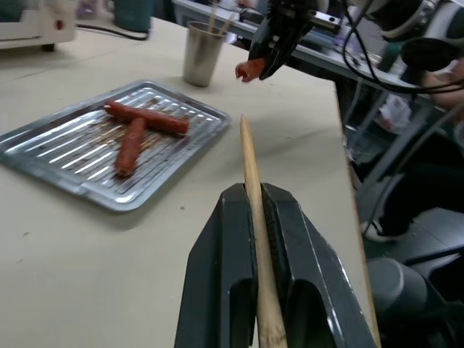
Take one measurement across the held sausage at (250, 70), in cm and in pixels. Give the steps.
True size: about 2.1 cm
Endpoints: (248, 60), (253, 79)
Size in the image = sqrt((253 - 248)^2 + (79 - 60)^2) = 20 px
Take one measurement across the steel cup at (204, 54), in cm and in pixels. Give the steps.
True size: about 5.4 cm
Endpoints: (184, 53), (218, 55)
Size in the image = sqrt((218 - 184)^2 + (55 - 53)^2) = 34 px
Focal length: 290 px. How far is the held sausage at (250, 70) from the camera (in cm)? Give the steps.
Depth = focal length * true size / size in the image = 290 * 2.1 / 20 = 30.4 cm
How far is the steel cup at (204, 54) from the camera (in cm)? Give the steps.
Depth = focal length * true size / size in the image = 290 * 5.4 / 34 = 46.1 cm
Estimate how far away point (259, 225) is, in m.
0.08
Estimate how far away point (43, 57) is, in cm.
40.2
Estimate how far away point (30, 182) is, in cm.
21.6
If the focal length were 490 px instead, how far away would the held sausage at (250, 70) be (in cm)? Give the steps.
Depth = focal length * true size / size in the image = 490 * 2.1 / 20 = 51.5 cm
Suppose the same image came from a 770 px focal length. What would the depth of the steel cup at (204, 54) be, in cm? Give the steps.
Depth = focal length * true size / size in the image = 770 * 5.4 / 34 = 122.3 cm
